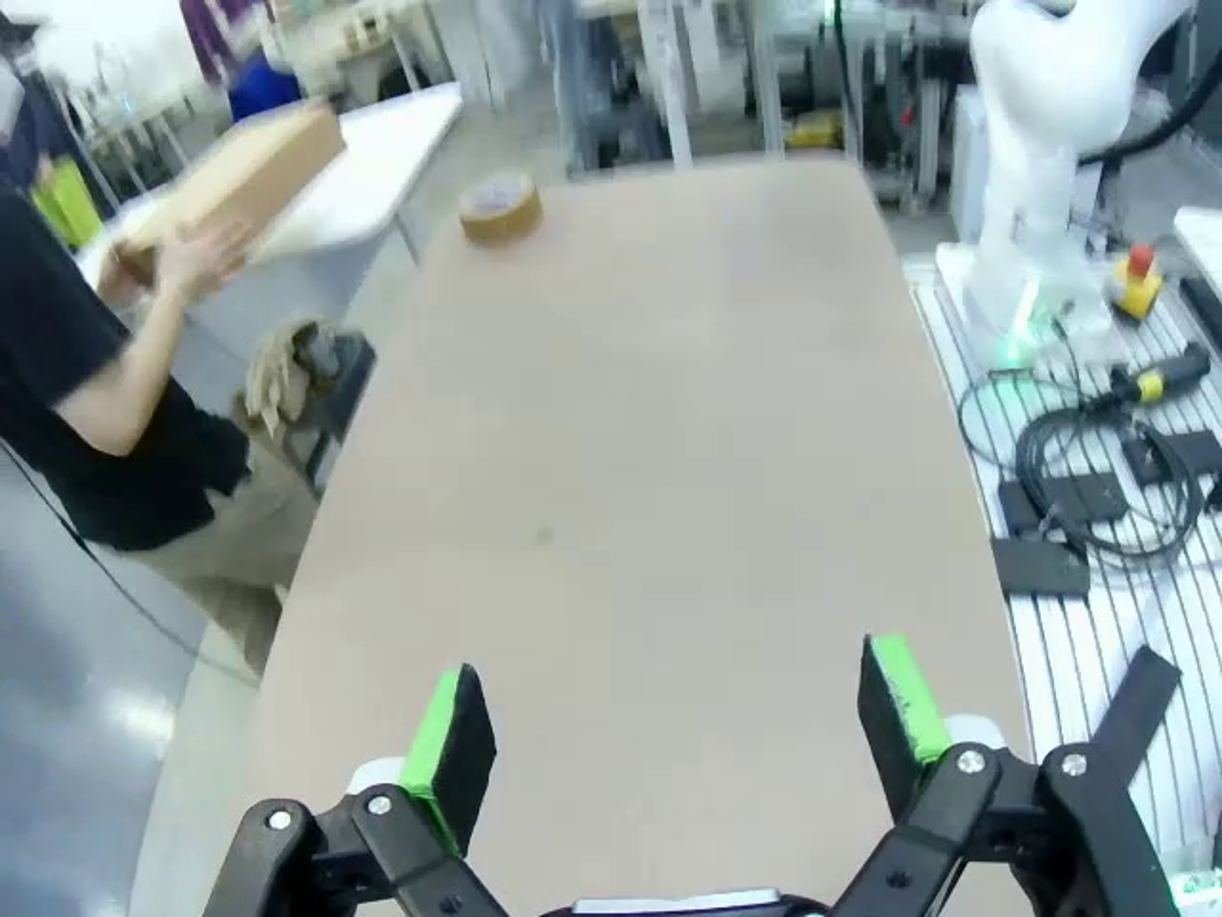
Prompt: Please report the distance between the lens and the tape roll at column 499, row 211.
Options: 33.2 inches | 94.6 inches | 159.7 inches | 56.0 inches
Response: 33.2 inches

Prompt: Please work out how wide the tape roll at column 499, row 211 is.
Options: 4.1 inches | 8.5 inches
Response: 4.1 inches

